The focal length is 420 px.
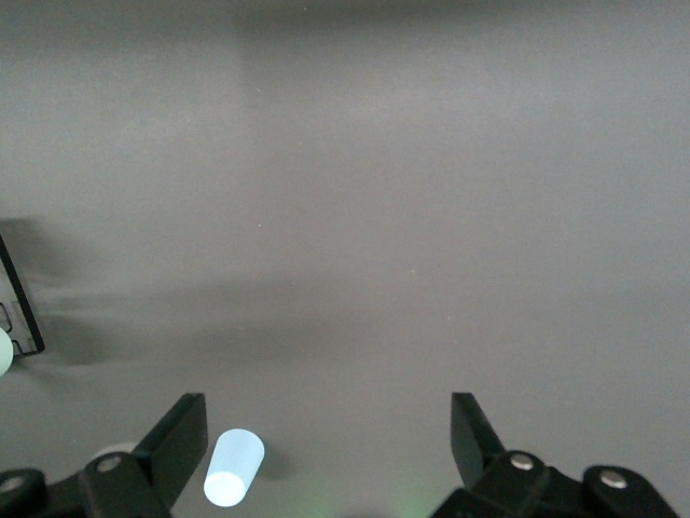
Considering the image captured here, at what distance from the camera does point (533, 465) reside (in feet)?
0.333

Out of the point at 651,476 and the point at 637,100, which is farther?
the point at 651,476

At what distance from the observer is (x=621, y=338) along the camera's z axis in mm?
600

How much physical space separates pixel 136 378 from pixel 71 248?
0.208 m

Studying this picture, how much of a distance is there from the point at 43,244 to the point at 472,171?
589mm

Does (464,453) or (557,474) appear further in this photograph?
(464,453)

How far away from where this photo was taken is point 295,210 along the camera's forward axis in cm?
55.6

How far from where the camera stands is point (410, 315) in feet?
1.942

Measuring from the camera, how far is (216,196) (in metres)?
0.552

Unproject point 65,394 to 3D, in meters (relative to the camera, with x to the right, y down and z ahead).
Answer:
(-0.428, 0.203, 0.625)

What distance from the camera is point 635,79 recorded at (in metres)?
0.514

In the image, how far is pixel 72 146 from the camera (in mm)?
536

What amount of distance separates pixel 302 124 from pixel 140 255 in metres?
0.284

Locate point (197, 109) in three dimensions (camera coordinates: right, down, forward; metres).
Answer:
(-0.190, -0.191, 0.525)

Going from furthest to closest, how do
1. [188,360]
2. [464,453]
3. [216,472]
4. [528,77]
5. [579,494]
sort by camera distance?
[188,360] → [216,472] → [528,77] → [464,453] → [579,494]

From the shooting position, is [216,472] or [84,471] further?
[216,472]

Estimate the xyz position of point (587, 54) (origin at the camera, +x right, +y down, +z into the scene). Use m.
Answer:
(0.294, -0.253, 0.507)

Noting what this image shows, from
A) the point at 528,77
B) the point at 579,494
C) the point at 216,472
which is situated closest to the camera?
the point at 579,494

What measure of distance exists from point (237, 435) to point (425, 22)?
62.6 cm

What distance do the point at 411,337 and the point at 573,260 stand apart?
24.7cm

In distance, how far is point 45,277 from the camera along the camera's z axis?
58.0 cm

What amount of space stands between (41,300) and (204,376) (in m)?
0.253

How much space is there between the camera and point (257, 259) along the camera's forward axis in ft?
1.879
